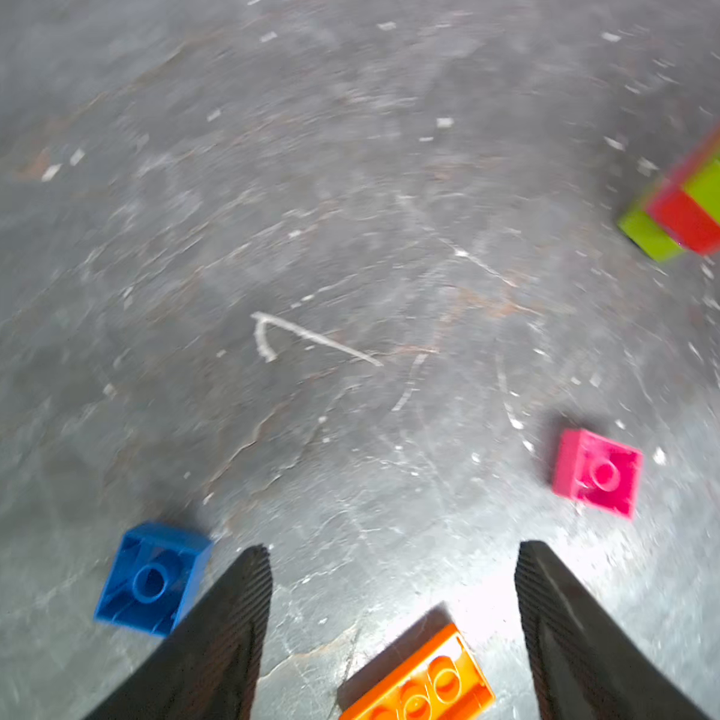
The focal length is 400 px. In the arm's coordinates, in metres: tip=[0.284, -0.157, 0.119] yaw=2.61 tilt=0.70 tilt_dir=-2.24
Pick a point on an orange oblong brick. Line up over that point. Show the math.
Orange oblong brick: pixel (418, 679)
Where the gripper would land: (369, 505)
Error right in the picture ~ 0.023 m
Error up in the picture ~ -0.069 m
Picture right, in the arm's axes = (cos(yaw), sin(yaw)) = (cos(2.61), sin(2.61)) = (-0.862, 0.507)
Picture up, in the arm's axes = (-sin(yaw), cos(yaw)) = (-0.507, -0.862)
Move = error right * picture right + error up * picture up = 0.023 * (-0.862, 0.507) + (-0.069) * (-0.507, -0.862) = (0.015, 0.071) m
Target = tip + move = (0.284, -0.157) + (0.015, 0.071) = (0.299, -0.086) m
Length of the move = sqrt(0.015**2 + 0.071**2) = 0.073 m
Lined up before moving (within 0.02 m)? 0.073 >= 0.02, so no
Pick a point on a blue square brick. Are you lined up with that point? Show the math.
Blue square brick: pixel (154, 580)
Where the gripper would land: (369, 505)
Error right in the picture ~ -0.090 m
Error up in the picture ~ -0.024 m
Picture right, in the arm's axes = (cos(yaw), sin(yaw)) = (cos(2.61), sin(2.61)) = (-0.862, 0.507)
Picture up, in the arm's axes = (-sin(yaw), cos(yaw)) = (-0.507, -0.862)
Move = error right * picture right + error up * picture up = -0.090 * (-0.862, 0.507) + (-0.024) * (-0.507, -0.862) = (0.090, -0.025) m
Target = tip + move = (0.284, -0.157) + (0.090, -0.025) = (0.374, -0.182) m
Length of the move = sqrt(0.090**2 + (-0.025)**2) = 0.093 m
Lined up (within 0.02 m)? 0.093 >= 0.02, so no
